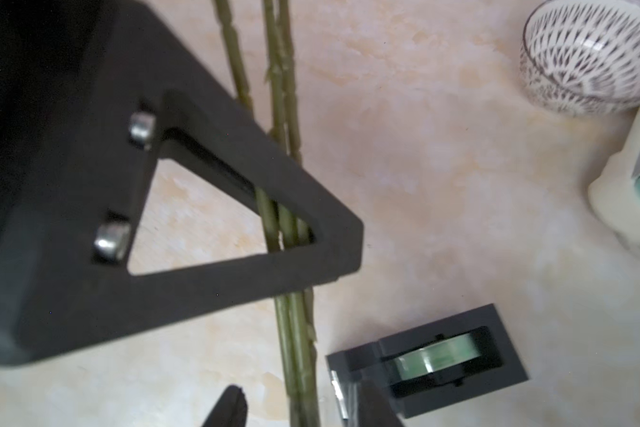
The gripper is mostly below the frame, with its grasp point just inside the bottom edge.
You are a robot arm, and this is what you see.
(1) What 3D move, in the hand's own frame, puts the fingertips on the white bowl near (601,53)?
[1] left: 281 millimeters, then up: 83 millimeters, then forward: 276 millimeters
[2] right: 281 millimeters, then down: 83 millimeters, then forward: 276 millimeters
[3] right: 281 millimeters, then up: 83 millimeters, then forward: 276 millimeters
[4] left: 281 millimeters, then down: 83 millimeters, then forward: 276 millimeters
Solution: 3
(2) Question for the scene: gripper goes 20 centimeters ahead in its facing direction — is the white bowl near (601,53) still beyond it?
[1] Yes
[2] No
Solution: 1
